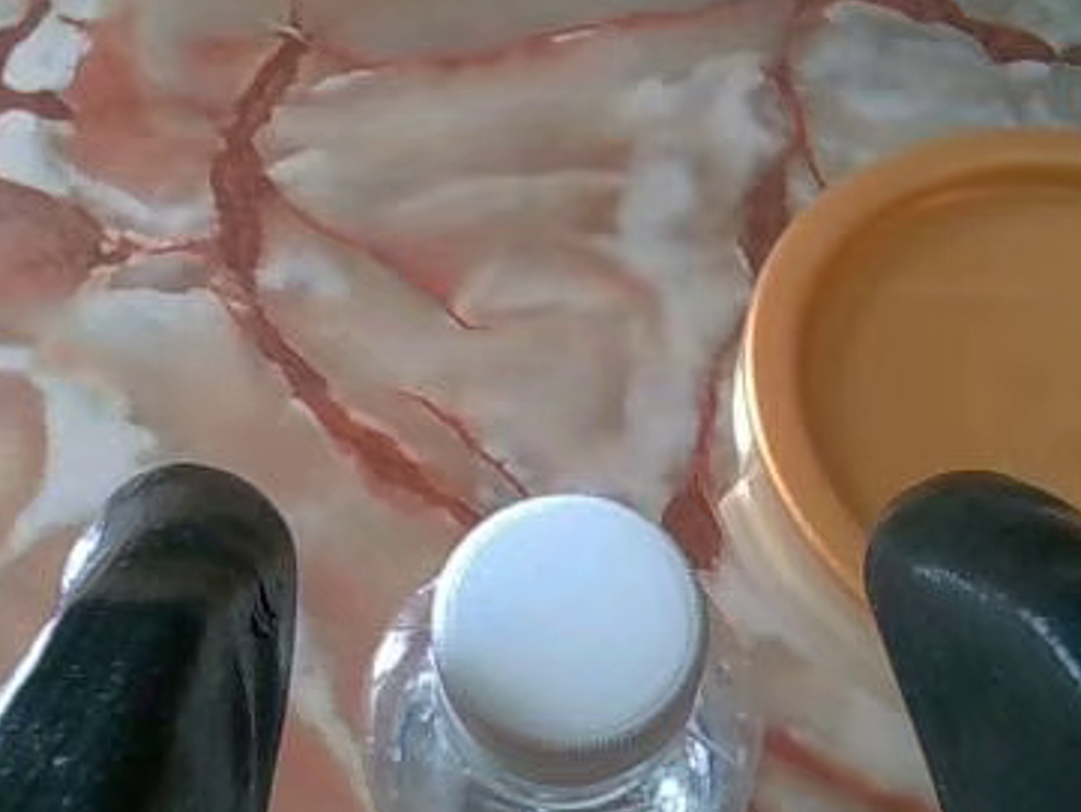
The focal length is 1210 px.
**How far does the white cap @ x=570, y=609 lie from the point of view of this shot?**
Approx. 12.8 cm

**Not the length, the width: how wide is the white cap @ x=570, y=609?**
Approx. 2.8 cm

